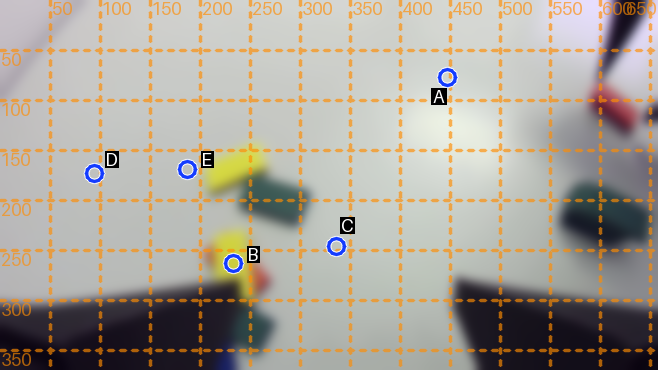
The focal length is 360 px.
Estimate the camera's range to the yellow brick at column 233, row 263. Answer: roughly 19.7 centimeters
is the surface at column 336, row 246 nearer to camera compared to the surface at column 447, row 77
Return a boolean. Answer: true
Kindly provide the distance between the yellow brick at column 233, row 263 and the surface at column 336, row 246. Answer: roughly 6.0 centimeters
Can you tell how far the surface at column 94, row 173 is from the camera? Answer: roughly 25.9 centimeters
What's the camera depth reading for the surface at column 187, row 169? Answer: roughly 24.3 centimeters
